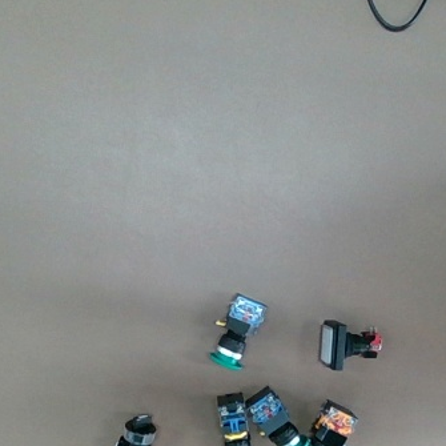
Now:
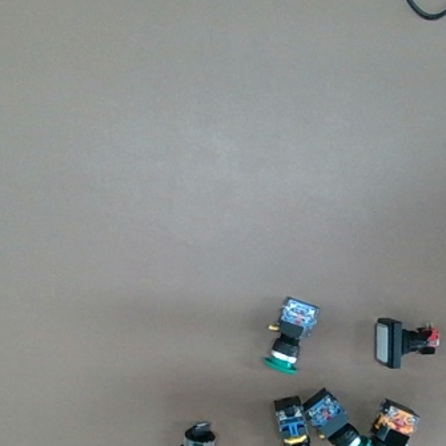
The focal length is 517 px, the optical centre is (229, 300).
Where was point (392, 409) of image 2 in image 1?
[332, 410]
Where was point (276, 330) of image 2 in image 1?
[223, 326]
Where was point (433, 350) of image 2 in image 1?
[375, 355]
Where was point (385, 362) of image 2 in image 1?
[328, 364]
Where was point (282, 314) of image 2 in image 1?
[230, 311]
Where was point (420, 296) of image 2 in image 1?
[366, 301]
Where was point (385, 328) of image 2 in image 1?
[330, 330]
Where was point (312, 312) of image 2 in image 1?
[259, 310]
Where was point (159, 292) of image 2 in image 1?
[107, 280]
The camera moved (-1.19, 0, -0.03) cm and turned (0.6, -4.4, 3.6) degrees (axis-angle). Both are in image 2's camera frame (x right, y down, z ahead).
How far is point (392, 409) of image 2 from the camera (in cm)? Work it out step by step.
Same point in image 1: (332, 410)
Lens distortion: small
With the camera's turn undone = (332, 410) rotated by (-0.6, 4.4, -3.6) degrees = (381, 410)
Shift in x = 381 - 392 = -11 px
Pixels from centre = 381 - 229 = 152 px
Depth = (focal length * move right - pixels from centre * move ahead) / shift = (517 * (-1.19) - 152 * (-0.03)) / (-11) = (-615.23 - (-4.56)) / (-11) = -610.67 / (-11) = 55.5 cm
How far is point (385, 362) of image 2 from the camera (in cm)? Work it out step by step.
Same point in image 1: (328, 364)
Lens distortion: small
With the camera's turn undone = (328, 364) rotated by (-0.6, 4.4, -3.6) degrees = (374, 363)
Shift in x = 374 - 385 = -11 px
Pixels from centre = 374 - 229 = 145 px
Depth = (focal length * move right - pixels from centre * move ahead) / shift = (517 * (-1.19) - 145 * (-0.03)) / (-11) = (-615.23 - (-4.35)) / (-11) = -610.88 / (-11) = 55.5 cm
